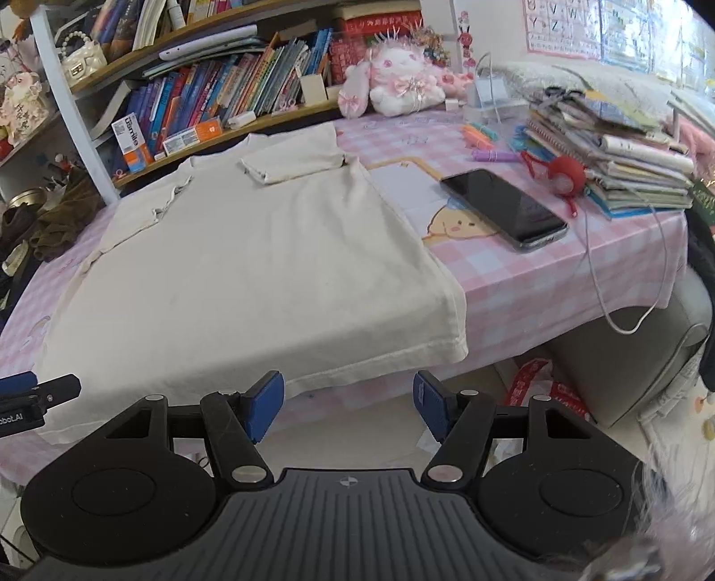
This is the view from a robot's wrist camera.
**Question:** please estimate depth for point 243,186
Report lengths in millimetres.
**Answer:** around 495 mm

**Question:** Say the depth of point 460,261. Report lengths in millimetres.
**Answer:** around 285 mm

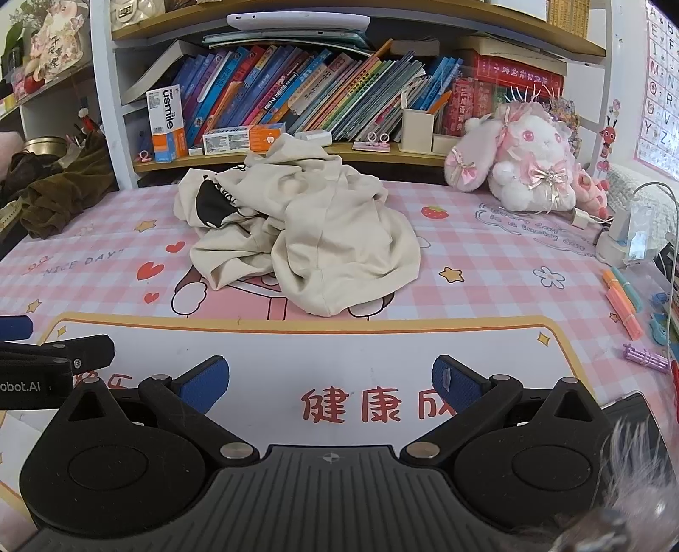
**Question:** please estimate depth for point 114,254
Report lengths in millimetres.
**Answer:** around 339 mm

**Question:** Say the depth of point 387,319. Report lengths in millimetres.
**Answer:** around 252 mm

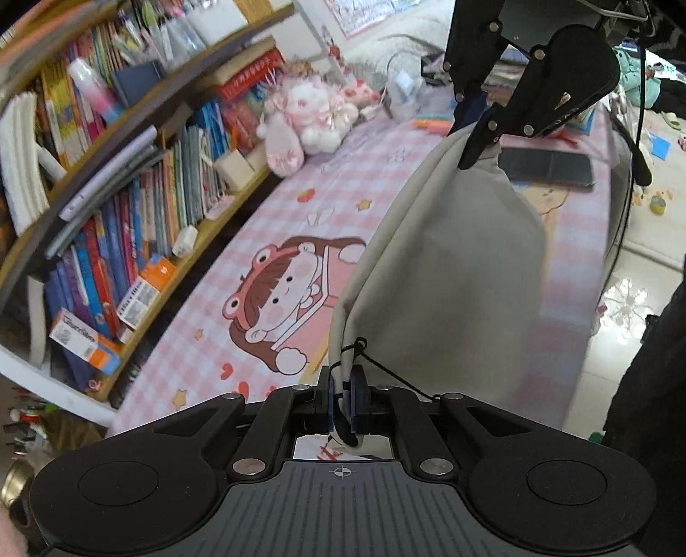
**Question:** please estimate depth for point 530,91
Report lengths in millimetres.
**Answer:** around 115 mm

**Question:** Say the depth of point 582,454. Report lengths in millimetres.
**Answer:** around 52 mm

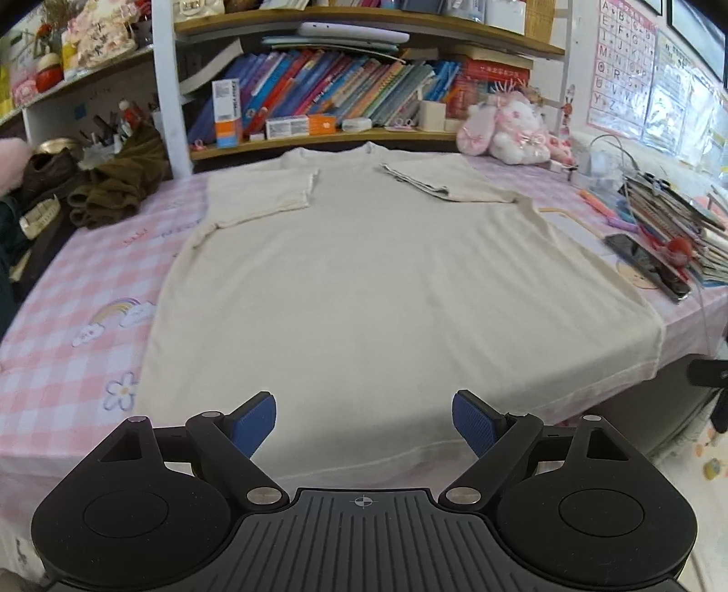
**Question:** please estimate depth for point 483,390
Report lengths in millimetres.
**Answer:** around 225 mm

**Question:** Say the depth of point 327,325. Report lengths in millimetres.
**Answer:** around 270 mm

